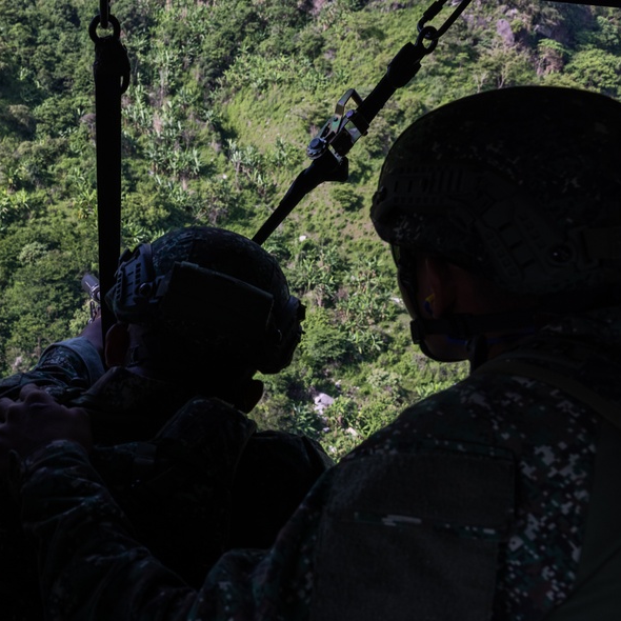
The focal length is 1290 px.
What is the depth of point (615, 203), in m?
1.39
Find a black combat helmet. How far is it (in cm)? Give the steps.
Position in the image: (209, 298)
Edge pixels: (119, 264), (300, 334)
Size in pixels = √((300 − 119)² + (334 − 264)²) = 194 px
Physical size ≈ 25.1 cm
Distance = focal length × physical size / size in pixels = 1290 × 25.1 / 194 = 166.9 cm
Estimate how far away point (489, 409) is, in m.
1.29
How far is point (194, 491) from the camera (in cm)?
154.0
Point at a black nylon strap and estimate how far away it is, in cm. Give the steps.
Position in the image: (109, 148)
Edge pixels: (103, 341), (106, 3)
Size in pixels = √((106 − 103)² + (341 − 3)²) = 338 px
Physical size ≈ 51.5 cm
Distance = focal length × physical size / size in pixels = 1290 × 51.5 / 338 = 196.6 cm
